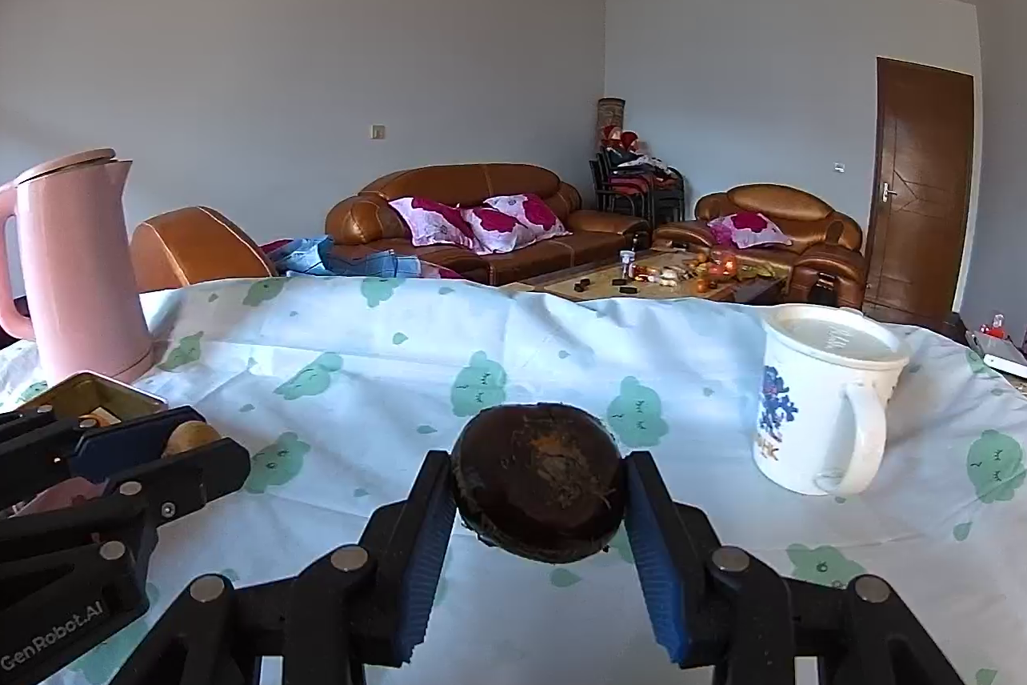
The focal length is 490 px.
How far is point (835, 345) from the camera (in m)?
0.250
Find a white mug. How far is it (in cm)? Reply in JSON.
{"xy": [833, 366], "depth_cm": 22.3}
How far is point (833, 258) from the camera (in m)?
2.804
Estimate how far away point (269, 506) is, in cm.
23.8
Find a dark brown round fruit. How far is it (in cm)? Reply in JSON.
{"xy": [540, 488], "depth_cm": 10.2}
